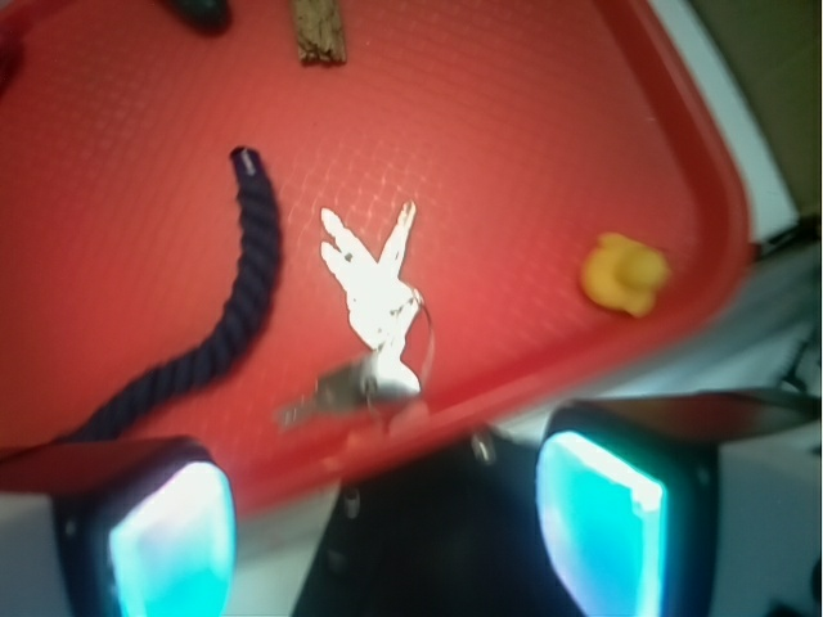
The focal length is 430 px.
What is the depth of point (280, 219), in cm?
19.4
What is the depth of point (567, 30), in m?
0.196
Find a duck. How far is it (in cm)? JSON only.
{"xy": [624, 275], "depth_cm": 17.3}
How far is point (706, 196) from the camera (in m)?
0.185
